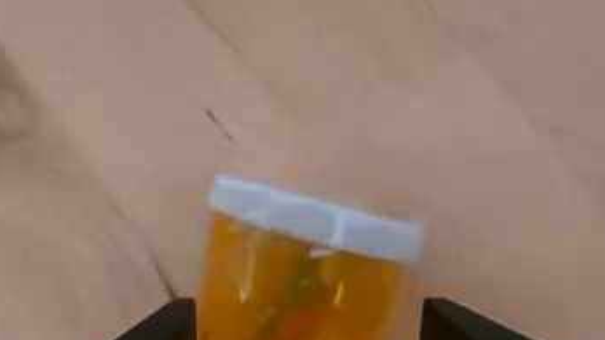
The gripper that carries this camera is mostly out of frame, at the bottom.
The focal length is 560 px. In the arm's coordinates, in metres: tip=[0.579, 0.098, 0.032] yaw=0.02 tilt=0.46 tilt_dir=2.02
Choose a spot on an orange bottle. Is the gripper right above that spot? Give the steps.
Orange bottle: at (307, 255)
Where the gripper would land: (330, 316)
Offset right in the image: about -0.005 m
Offset up in the image: about 0.013 m
Image right, in the arm's axes = (cos(yaw), sin(yaw)) = (cos(0.02), sin(0.02)) = (1.000, 0.020)
Image up, in the arm's axes = (-sin(yaw), cos(yaw)) = (-0.020, 1.000)
Move = offset right * image right + offset up * image up = -0.005 * (1.000, 0.020) + 0.013 * (-0.020, 1.000) = (-0.005, 0.013) m
Target = tip + move = (0.579, 0.098) + (-0.005, 0.013) = (0.574, 0.111) m
Length of the move = sqrt((-0.005)^2 + 0.013^2) = 0.014 m
Lined up (within 0.02 m)? 0.014 < 0.02, so yes
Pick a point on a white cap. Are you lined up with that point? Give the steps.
White cap: at (311, 218)
Where the gripper would land: (330, 316)
Offset right in the image: about -0.004 m
Offset up in the image: about 0.020 m
Image right, in the arm's axes = (cos(yaw), sin(yaw)) = (cos(0.02), sin(0.02)) = (1.000, 0.020)
Image up, in the arm's axes = (-sin(yaw), cos(yaw)) = (-0.020, 1.000)
Move = offset right * image right + offset up * image up = -0.004 * (1.000, 0.020) + 0.020 * (-0.020, 1.000) = (-0.004, 0.020) m
Target = tip + move = (0.579, 0.098) + (-0.004, 0.020) = (0.575, 0.118) m
Length of the move = sqrt((-0.004)^2 + 0.020^2) = 0.02040 m
Lined up (within 0.02 m)? 0.02040 >= 0.02, so no
